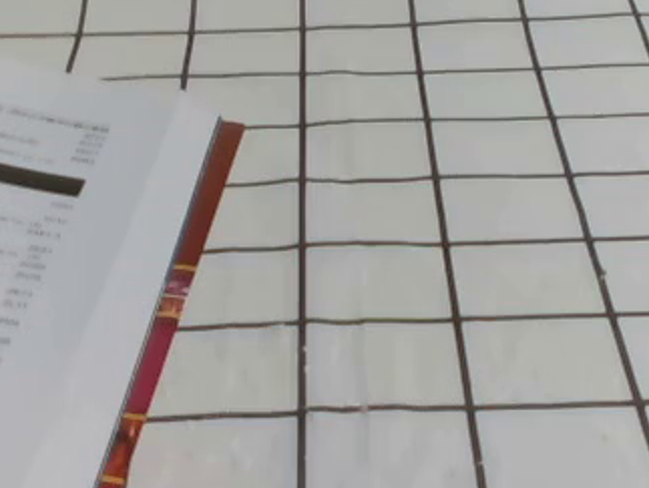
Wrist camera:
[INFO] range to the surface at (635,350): 0.355 m.
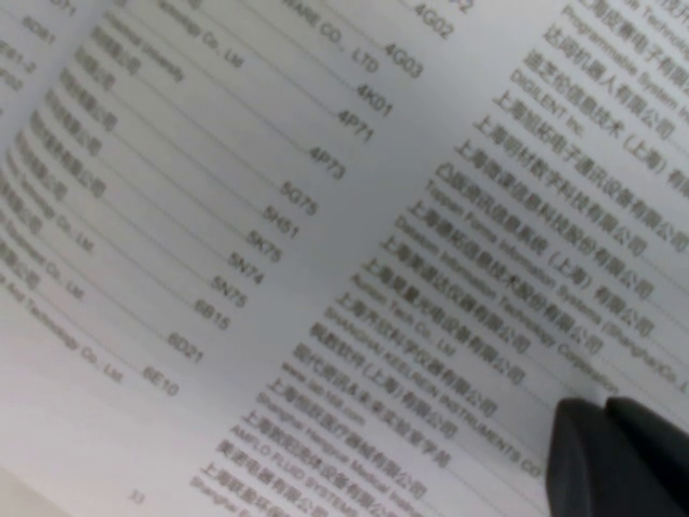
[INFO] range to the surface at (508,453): 0.123 m.
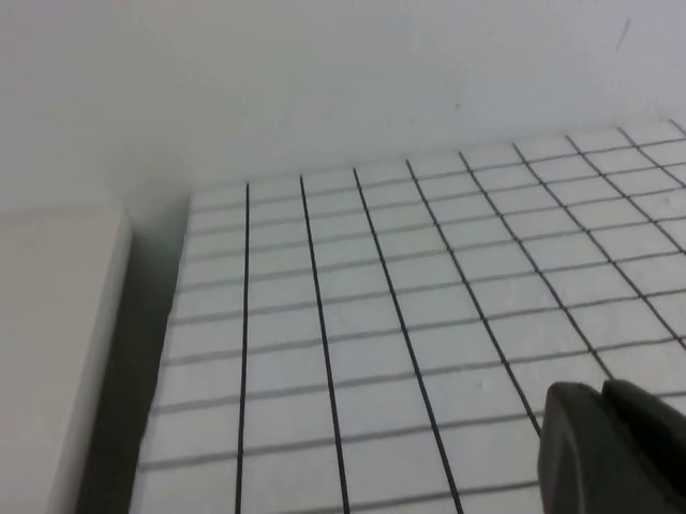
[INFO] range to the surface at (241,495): 0.326 m.
